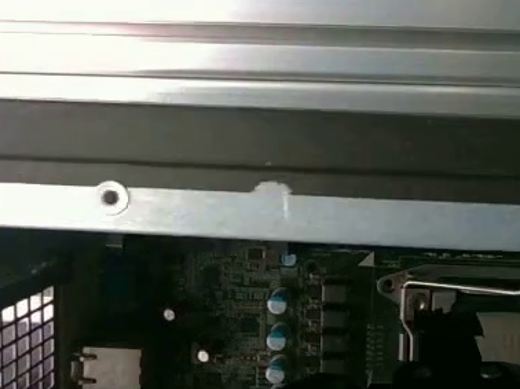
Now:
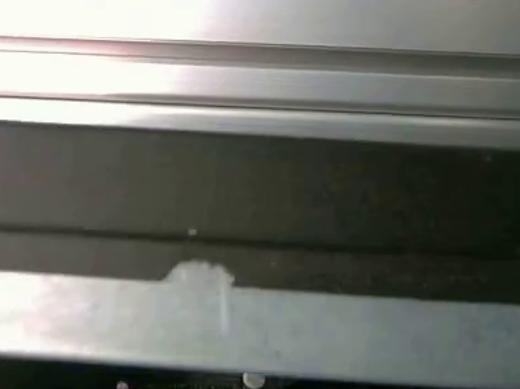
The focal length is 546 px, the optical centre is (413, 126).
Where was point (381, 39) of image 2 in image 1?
[381, 18]
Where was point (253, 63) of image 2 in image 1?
[269, 43]
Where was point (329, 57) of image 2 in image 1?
[335, 35]
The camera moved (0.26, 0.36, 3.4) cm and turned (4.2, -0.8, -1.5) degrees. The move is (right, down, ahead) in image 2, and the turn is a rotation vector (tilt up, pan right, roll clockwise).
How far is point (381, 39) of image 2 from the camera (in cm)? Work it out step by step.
In image 1: (381, 18)
Lens distortion: small
Corrected for the turn = (381, 18) rotated by (-4.2, 0.8, 1.5) degrees = (391, 58)
Shift in y = 58 − 39 = 19 px
Pixels from centre = 58 − 126 = -68 px
Depth = (focal length × move down − pixels from centre × move ahead) / shift = (546 × 0.36 − (-68) × 3.4) / 19 = (196.56 − (-231.2)) / 19 = 427.76 / 19 = 22.5 cm
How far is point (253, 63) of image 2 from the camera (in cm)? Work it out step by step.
In image 1: (269, 43)
Lens distortion: small
Corrected for the turn = (269, 43) rotated by (-4.2, 0.8, 1.5) degrees = (280, 80)
Shift in x = 280 − 253 = 27 px
Pixels from centre = 280 − 413 = -133 px
Depth = (focal length × move right − pixels from centre × move ahead) / shift = (546 × 0.26 − (-133) × 3.4) / 27 = (141.96 − (-452.2)) / 27 = 594.16 / 27 = 22.0 cm
